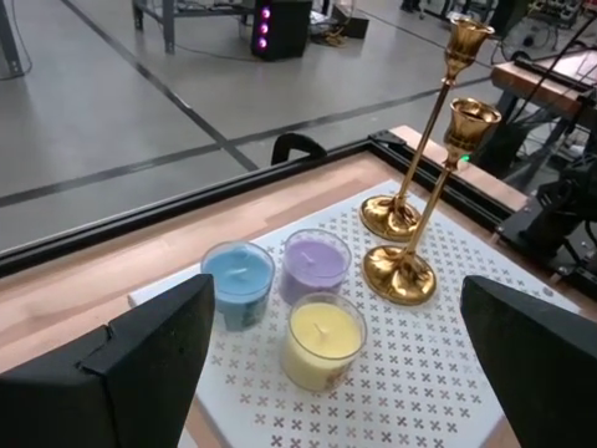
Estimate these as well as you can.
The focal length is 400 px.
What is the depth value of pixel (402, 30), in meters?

5.198 m.

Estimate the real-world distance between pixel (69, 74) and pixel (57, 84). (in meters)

0.178 m.

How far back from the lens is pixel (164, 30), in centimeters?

340.5 cm.

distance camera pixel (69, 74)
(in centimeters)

277.0 cm.

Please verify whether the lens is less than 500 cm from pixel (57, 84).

Yes.

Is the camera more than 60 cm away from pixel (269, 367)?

No.

